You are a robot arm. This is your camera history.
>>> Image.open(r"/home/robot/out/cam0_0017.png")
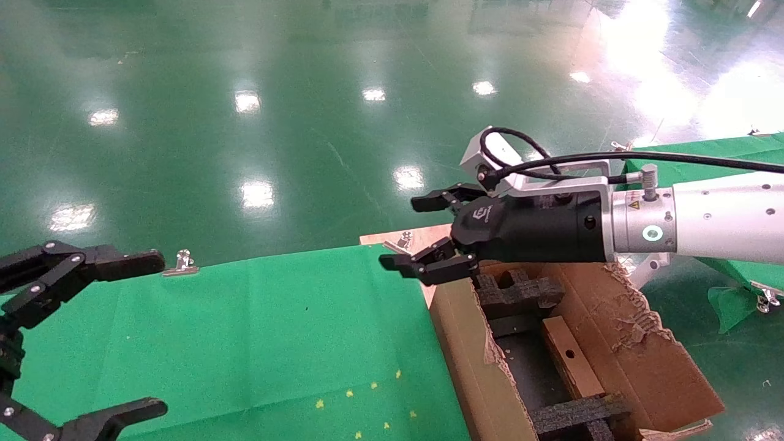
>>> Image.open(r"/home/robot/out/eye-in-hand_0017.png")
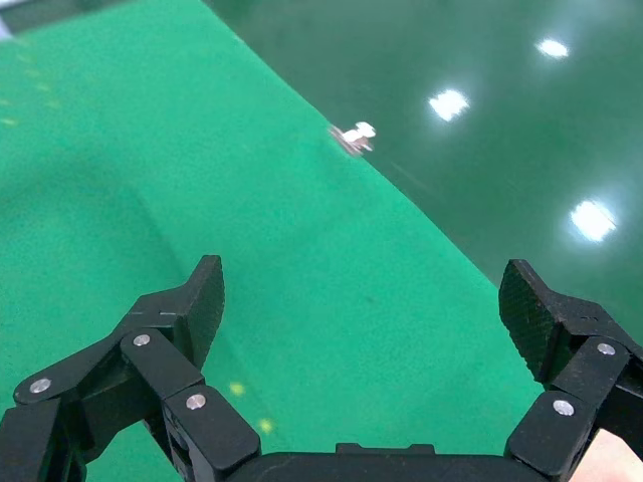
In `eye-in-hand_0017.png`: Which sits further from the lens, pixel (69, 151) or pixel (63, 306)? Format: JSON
{"answer": "pixel (69, 151)"}
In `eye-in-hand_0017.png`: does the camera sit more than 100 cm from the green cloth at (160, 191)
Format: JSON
{"answer": false}
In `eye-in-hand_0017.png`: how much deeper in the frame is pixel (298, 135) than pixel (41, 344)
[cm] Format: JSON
{"answer_cm": 15.8}
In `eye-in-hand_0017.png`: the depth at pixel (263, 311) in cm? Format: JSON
{"answer_cm": 57.3}
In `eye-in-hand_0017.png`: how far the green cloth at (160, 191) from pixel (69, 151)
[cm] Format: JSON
{"answer_cm": 20.9}
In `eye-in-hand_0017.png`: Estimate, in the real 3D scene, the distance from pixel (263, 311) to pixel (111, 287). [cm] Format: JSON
{"answer_cm": 22.3}
